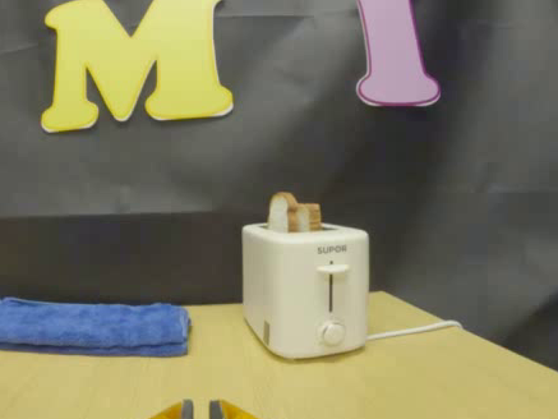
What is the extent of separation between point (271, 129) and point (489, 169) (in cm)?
40.0

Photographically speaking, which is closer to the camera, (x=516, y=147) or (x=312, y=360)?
(x=312, y=360)

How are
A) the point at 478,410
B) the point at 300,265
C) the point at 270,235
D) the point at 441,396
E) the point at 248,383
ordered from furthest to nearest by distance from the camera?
the point at 270,235 > the point at 300,265 > the point at 248,383 > the point at 441,396 > the point at 478,410

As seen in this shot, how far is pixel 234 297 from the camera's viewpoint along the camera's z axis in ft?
2.368

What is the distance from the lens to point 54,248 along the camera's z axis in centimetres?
68.0

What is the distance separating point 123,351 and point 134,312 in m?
0.116

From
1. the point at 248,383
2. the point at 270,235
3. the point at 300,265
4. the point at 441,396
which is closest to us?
the point at 441,396

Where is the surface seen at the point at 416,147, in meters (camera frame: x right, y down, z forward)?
(0.244, -0.126, 0.708)

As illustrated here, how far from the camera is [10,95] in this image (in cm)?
68.3

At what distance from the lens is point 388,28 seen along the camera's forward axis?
688mm

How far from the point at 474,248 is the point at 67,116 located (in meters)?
0.787

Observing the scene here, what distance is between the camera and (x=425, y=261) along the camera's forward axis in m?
0.721

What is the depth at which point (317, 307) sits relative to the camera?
47.0 centimetres

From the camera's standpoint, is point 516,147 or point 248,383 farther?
point 516,147

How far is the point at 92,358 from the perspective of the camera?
451 mm

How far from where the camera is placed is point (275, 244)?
0.485m

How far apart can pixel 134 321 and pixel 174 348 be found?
3.38 inches

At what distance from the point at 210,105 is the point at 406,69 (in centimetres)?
35.3

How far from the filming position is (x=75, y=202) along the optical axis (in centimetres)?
68.2

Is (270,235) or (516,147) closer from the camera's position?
(270,235)

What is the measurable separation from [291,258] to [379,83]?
1.360 feet

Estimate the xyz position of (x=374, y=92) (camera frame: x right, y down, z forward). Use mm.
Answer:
(170, -228, 692)

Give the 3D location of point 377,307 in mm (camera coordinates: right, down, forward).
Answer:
(170, 179, 680)
